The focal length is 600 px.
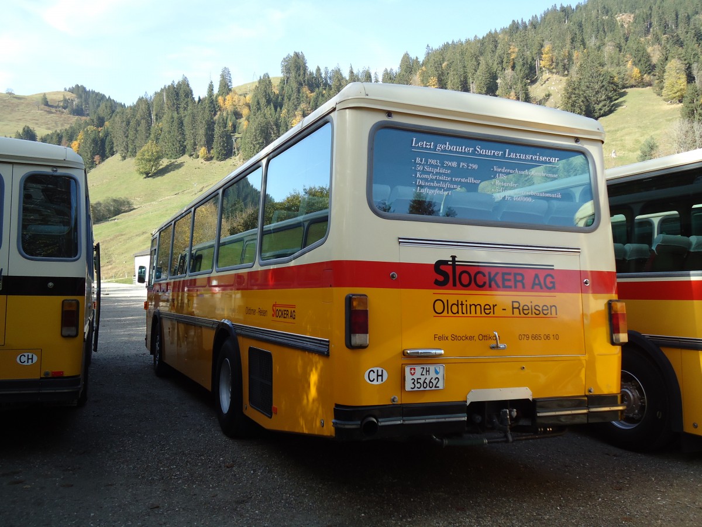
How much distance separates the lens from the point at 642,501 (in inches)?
173

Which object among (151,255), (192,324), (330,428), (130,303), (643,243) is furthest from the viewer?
(130,303)

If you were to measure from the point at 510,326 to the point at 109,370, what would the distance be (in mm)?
8587

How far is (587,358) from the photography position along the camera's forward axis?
4.50 m

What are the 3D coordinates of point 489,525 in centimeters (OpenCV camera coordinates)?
(91, 171, 390)

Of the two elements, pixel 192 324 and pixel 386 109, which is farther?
pixel 192 324

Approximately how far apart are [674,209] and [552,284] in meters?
2.13

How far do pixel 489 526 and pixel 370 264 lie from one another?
1.88 metres

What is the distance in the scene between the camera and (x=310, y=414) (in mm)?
4203

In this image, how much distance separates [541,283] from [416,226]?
1085 millimetres

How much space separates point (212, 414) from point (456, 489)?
3631mm

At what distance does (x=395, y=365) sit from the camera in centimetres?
396

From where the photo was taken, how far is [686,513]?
415 cm

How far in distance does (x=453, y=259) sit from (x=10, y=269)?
394cm

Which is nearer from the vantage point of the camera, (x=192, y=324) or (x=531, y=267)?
(x=531, y=267)

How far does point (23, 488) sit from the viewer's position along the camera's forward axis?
4.63 m

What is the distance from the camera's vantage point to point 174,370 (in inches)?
407

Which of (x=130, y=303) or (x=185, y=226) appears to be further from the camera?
(x=130, y=303)

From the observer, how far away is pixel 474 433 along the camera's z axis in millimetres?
4227

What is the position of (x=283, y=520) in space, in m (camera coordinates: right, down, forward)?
(-0.45, 1.72, 3.98)

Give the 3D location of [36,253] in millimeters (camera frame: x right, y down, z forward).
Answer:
(-2877, -94, 5453)

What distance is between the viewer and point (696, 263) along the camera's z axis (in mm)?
5312

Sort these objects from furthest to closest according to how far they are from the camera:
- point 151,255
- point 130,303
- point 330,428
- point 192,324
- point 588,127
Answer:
point 130,303
point 151,255
point 192,324
point 588,127
point 330,428
